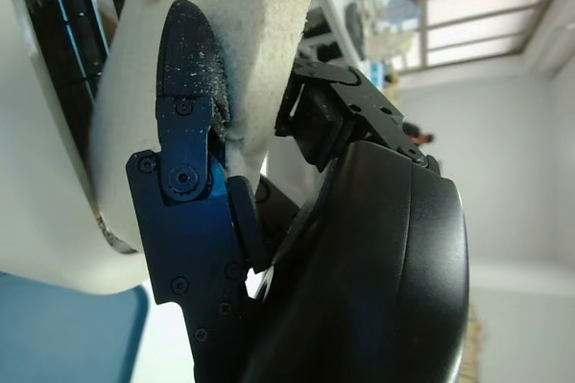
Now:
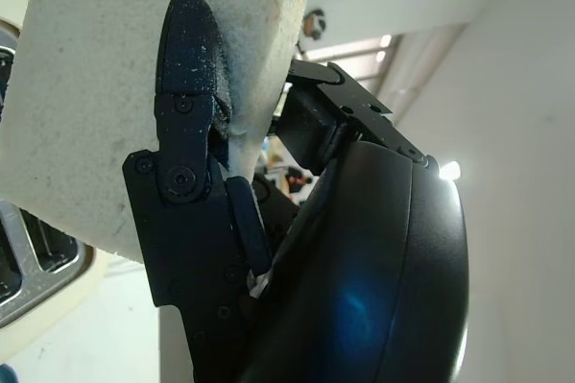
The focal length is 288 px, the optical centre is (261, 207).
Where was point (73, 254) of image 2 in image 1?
hidden
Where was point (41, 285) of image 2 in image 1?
hidden
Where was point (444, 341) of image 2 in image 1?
on the gripper
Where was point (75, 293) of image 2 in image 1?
hidden
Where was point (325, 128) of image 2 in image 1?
on the gripper
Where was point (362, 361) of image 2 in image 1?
on the gripper
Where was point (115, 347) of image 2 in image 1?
hidden
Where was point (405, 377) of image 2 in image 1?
on the gripper
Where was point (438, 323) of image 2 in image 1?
on the gripper
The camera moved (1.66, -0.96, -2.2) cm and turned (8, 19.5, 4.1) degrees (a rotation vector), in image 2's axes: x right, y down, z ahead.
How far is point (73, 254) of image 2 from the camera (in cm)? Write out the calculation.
Same point in image 1: hidden, so can't triangulate
Estimated depth: about 18.6 cm
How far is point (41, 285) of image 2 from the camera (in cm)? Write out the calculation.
Same point in image 1: hidden, so can't triangulate
Estimated depth: about 16.1 cm
